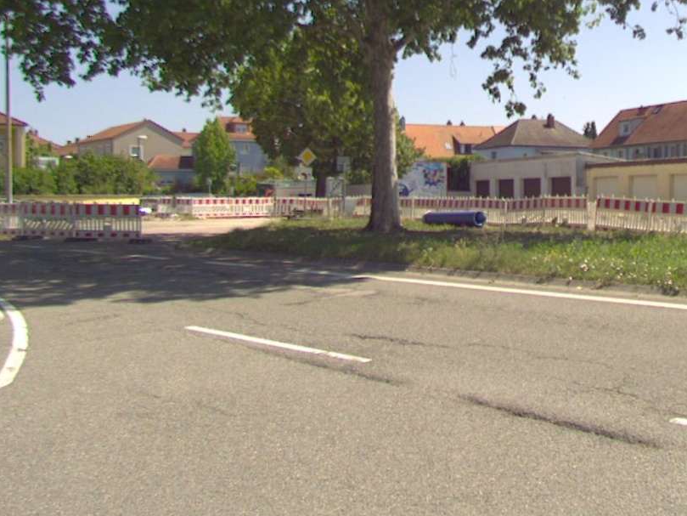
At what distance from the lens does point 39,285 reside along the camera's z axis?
1466cm

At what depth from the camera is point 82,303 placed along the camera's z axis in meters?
12.1

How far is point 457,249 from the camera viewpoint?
1474 cm

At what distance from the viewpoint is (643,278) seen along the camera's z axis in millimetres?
10855

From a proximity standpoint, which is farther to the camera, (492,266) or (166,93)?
(166,93)

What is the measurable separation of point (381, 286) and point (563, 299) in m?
3.13

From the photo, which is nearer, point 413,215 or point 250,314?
point 250,314

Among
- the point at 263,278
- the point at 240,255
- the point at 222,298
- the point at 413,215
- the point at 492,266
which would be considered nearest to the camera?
the point at 222,298

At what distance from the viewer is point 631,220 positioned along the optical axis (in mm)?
20937

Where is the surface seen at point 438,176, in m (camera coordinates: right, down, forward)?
(6.33, -5.18, 55.79)

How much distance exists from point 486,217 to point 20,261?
486 inches

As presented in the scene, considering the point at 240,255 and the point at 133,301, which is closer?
the point at 133,301

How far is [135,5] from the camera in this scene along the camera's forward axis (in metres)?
17.7

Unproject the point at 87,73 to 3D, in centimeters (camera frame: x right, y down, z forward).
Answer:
(-609, -442, 2209)

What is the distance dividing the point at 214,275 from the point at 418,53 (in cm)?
1544

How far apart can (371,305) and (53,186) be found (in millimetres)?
47580

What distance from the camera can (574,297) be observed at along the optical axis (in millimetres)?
10368

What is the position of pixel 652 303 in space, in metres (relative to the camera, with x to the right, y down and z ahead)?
(3.60, 0.54, 9.52)

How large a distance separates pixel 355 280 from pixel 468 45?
10.6 m

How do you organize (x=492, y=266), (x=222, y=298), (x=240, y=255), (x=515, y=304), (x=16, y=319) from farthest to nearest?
(x=240, y=255) → (x=492, y=266) → (x=222, y=298) → (x=16, y=319) → (x=515, y=304)

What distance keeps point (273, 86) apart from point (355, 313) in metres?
19.7

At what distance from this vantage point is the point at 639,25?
60.3ft

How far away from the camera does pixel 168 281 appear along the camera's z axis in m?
14.3
